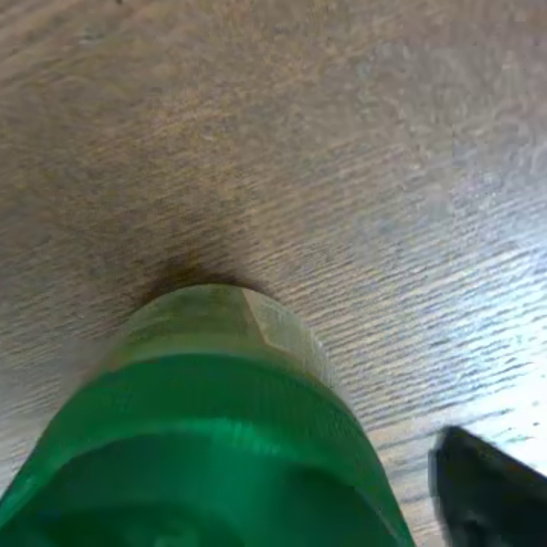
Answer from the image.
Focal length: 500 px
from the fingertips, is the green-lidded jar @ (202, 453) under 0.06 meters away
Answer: Yes
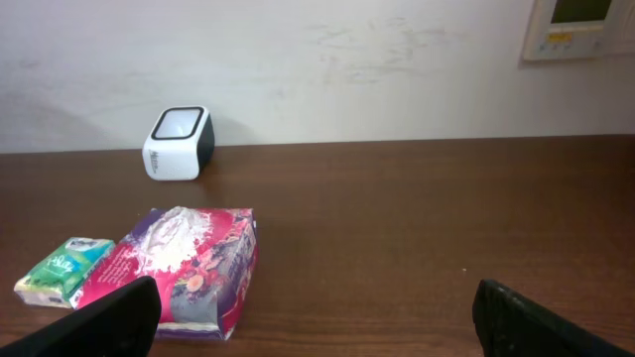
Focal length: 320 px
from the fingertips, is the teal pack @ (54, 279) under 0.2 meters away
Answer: No
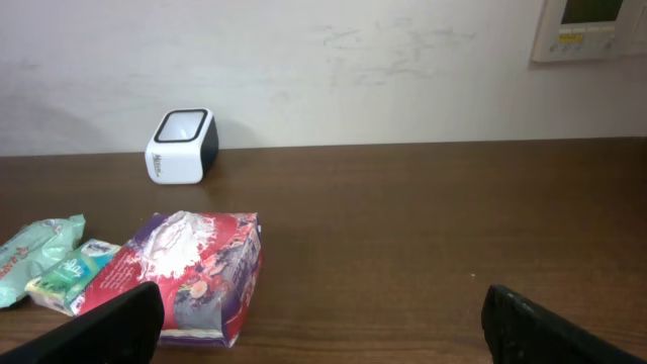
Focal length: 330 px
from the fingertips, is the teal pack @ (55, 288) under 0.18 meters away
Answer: No
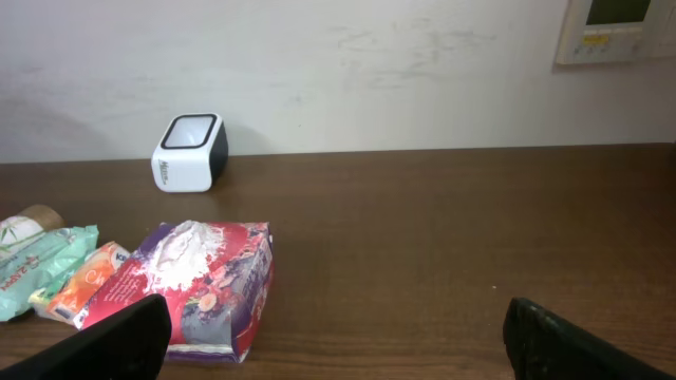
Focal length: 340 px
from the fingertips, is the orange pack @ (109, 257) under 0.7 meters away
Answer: Yes
